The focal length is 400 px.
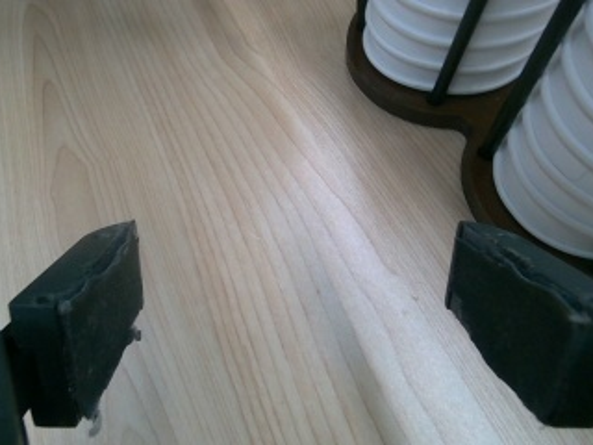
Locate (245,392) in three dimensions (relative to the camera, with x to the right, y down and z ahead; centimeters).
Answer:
(-2.1, 6.8, 16.1)

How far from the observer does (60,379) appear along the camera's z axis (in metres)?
0.060

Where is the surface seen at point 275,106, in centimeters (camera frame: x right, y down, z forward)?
(-1.2, -6.5, 22.5)

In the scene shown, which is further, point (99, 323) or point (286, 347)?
point (286, 347)

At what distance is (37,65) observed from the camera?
252 mm

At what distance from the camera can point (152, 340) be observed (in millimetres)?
171

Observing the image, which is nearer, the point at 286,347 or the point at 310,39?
the point at 286,347

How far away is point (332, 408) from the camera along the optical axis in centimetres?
15.7

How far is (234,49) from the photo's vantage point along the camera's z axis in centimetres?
24.7

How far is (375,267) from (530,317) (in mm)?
108

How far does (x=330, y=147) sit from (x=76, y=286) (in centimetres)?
16.5

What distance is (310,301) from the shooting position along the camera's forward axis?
176 mm

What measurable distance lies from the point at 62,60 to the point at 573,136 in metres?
0.281

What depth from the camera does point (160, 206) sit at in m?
0.200

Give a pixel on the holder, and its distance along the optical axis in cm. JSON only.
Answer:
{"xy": [464, 106], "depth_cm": 20.4}

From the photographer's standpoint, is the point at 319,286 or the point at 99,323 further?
the point at 319,286

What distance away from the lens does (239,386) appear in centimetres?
16.2

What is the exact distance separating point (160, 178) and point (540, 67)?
6.71 inches
